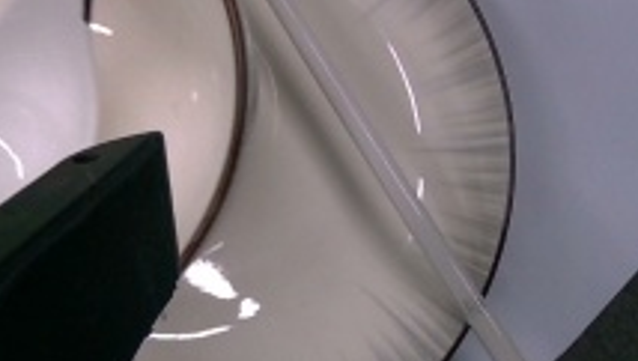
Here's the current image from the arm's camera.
Give the depth of the surface at (350, 228) relative to the camera. Measure in cm. Leave out the unit. Answer: 19.6
Next: the surface at (606, 347) or the surface at (579, 195), which is closer to the camera? Answer: surface at (579, 195)
I want to know how far the surface at (186, 138) is from the camera. Measure in cm. Leave out the unit. Answer: 18.3
what depth is the surface at (341, 302) at
Measure in cm. Leave out the unit. Answer: 19.4
Along the viewing direction, how far away is the surface at (448, 85)? Measure in cm. Leave out the unit. Answer: 18.2
Please compute the straight-line distance between the surface at (341, 302) and the surface at (350, 228). Measure in cm. Leave out the unit. Answer: 2.2
How far from the camera would you say the surface at (517, 88) is? Measure in cm. Leave out the unit. Answer: 19.6
